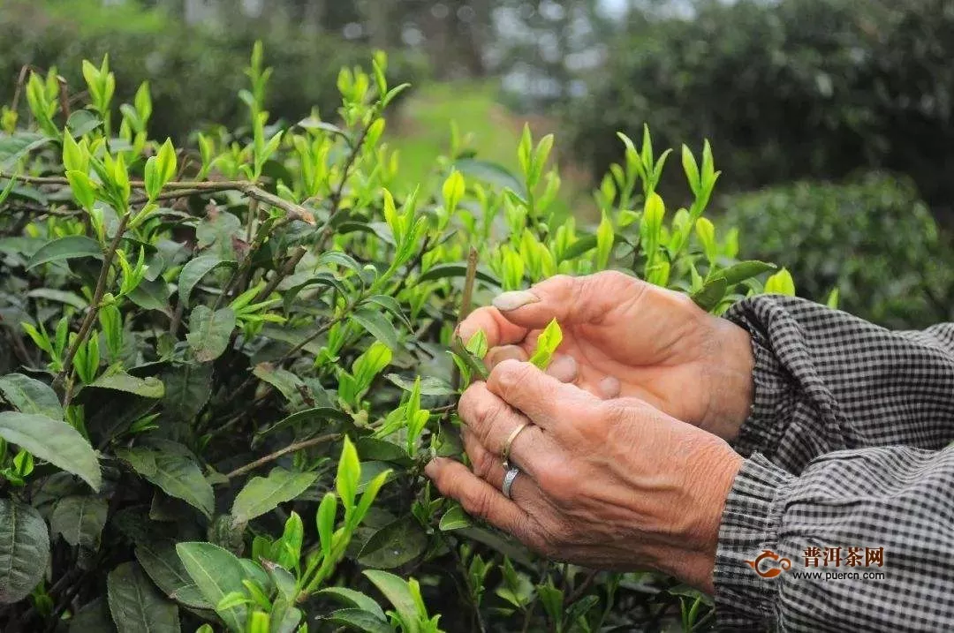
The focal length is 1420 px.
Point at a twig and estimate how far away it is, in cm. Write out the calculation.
Pixel: (94, 303)
Opposite edges: (67, 398), (128, 212)
Apparent size = √((128 - 67)² + (398 - 212)²) = 196 px
Actual size ≈ 10.5 cm
Depth = focal length × actual size / apparent size = 1420 × 10.5 / 196 = 76.1 cm
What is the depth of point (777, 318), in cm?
93.2
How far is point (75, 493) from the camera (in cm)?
77.1
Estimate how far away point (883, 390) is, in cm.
94.3
